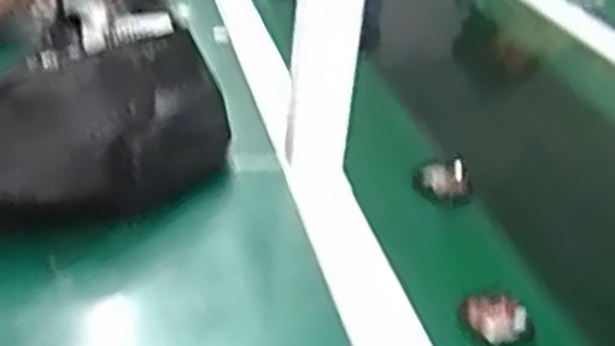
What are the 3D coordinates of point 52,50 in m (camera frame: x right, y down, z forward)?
(-0.177, -0.085, 0.647)

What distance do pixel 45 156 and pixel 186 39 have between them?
0.615 ft

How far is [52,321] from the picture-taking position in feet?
1.770

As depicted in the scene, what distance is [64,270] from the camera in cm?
55.8

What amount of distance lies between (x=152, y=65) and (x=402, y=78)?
1.849m

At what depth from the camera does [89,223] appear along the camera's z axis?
0.581 meters

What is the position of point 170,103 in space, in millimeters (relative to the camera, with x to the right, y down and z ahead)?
(-98, -50, 665)

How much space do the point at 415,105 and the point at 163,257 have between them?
6.314 ft

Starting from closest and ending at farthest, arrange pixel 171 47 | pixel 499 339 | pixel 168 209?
pixel 499 339 < pixel 168 209 < pixel 171 47

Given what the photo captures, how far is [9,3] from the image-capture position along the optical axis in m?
0.870

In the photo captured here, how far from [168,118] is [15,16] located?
0.986 feet

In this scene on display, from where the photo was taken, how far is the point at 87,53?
0.659m

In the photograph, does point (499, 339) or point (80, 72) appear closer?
point (499, 339)

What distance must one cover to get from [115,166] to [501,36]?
6.019 feet

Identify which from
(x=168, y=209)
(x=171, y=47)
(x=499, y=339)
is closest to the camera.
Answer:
(x=499, y=339)

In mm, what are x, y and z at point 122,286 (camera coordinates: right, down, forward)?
(-117, 71, 581)

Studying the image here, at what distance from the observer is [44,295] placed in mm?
543

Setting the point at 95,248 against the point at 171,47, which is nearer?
the point at 95,248

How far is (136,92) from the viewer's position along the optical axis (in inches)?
25.42

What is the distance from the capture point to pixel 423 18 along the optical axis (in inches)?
92.04

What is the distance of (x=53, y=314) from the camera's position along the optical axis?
0.542m

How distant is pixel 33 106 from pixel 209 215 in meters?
0.139
